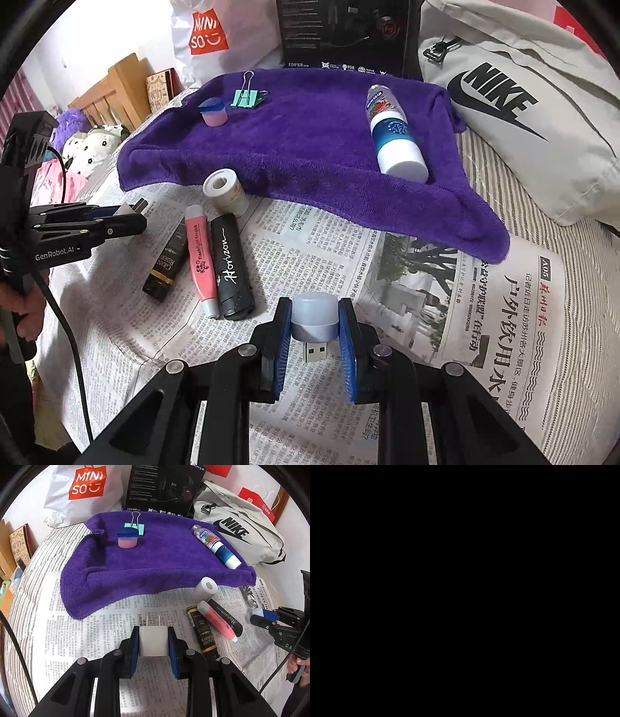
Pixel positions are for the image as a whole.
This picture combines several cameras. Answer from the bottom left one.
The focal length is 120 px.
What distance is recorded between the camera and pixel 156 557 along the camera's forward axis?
7.68 inches

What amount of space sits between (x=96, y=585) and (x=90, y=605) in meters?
0.03

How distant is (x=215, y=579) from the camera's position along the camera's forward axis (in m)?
0.18

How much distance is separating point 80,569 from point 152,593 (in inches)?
3.83

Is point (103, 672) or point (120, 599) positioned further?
point (120, 599)

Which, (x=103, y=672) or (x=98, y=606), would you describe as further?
(x=98, y=606)

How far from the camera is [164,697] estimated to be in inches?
3.69

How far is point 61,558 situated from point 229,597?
33.1 cm

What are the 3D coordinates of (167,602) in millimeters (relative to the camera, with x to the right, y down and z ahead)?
(19, 4, 160)

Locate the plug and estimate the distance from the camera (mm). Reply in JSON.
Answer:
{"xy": [153, 640], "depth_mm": 99}

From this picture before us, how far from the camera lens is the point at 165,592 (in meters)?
0.17

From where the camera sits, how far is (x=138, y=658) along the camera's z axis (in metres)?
0.12

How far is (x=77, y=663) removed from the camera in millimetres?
60

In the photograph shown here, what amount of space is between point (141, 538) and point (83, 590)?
0.543ft

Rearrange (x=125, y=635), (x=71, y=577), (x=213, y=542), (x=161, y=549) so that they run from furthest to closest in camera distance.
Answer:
(x=213, y=542) → (x=161, y=549) → (x=125, y=635) → (x=71, y=577)

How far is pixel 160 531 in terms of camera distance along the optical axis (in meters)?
0.25

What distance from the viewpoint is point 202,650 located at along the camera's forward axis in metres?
0.13

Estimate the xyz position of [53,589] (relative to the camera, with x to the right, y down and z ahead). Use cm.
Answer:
(-14.7, -1.5, 12.8)
